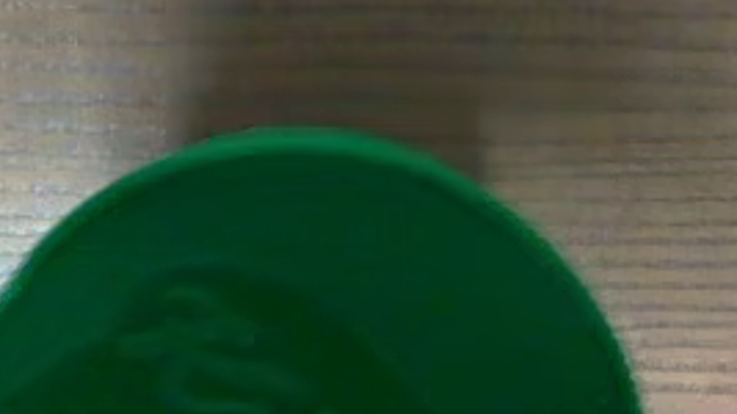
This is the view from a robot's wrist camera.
The z-distance from the camera to point 51,128 is 16.0 cm.
In camera coordinates, point 652,172 has a depth of 16.9 cm.
The vector from point 553,230 to point 448,23 has a length of 4.2 cm.
The camera sees point 547,180 at a depth of 16.8 cm.
Going straight from point 51,128 to point 1,120 covers 1.0 cm.
From the lens, point 553,230 is about 16.8 cm away.
Measured from the camera, point 1,120 is 15.9 cm away.
